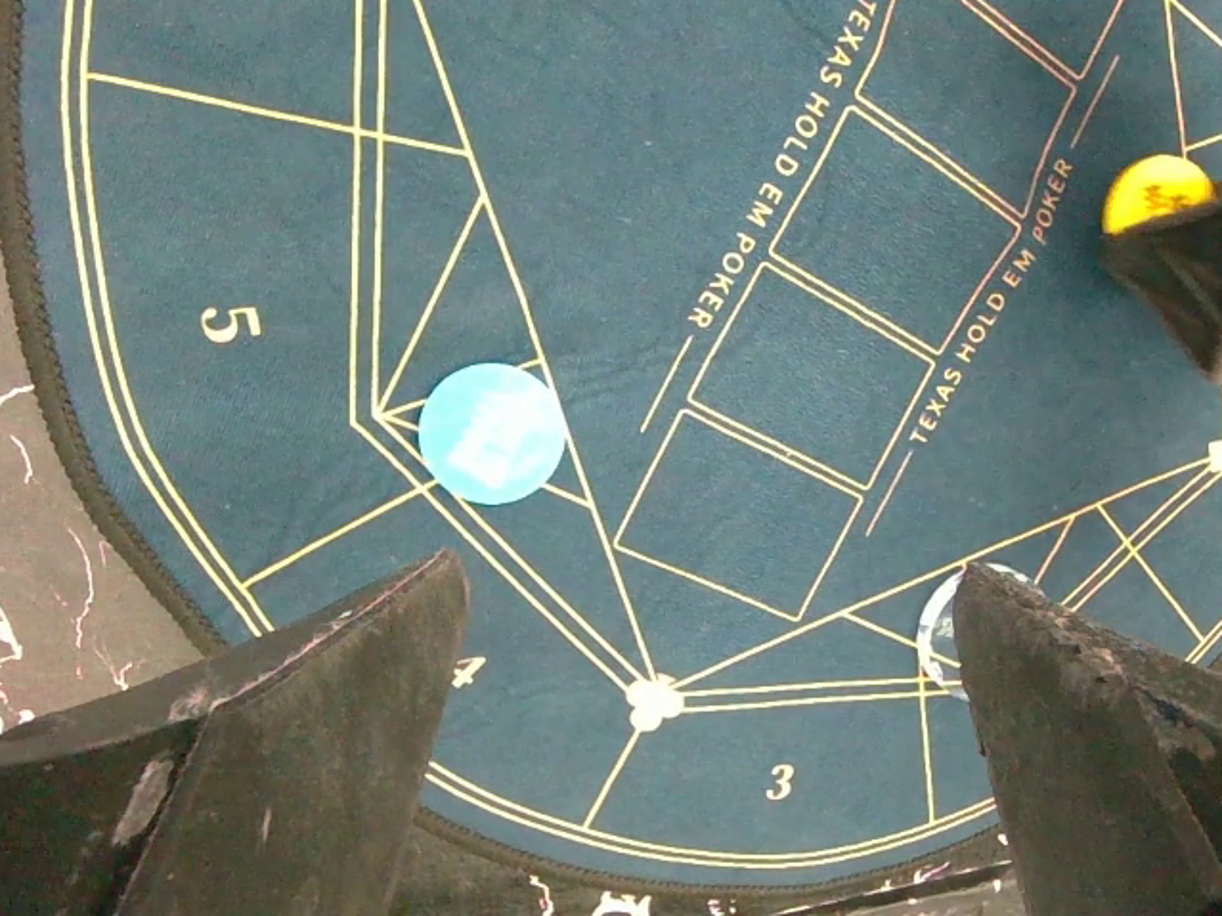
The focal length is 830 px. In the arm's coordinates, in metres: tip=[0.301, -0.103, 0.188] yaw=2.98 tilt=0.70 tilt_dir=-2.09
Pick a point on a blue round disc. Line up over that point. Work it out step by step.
Blue round disc: at (490, 436)
Spot straight below the gripper: (577, 414)
Gap right in the picture ≈ -0.031 m
Gap up in the picture ≈ -0.006 m
Picture right, in the arm's axes = (cos(yaw), sin(yaw)) = (cos(2.98), sin(2.98)) = (-0.987, 0.161)
Picture up, in the arm's axes = (-sin(yaw), cos(yaw)) = (-0.161, -0.987)
Move = gap right × picture right + gap up × picture up = -0.031 × (-0.987, 0.161) + (-0.006) × (-0.161, -0.987) = (0.032, 0.001) m
Goal = tip + move = (0.301, -0.103) + (0.032, 0.001) = (0.333, -0.102) m
Distance to move = √(0.032² + 0.001²) = 0.032 m
Lined up before moving (within 0.02 m)? 0.032 ≥ 0.02, so no
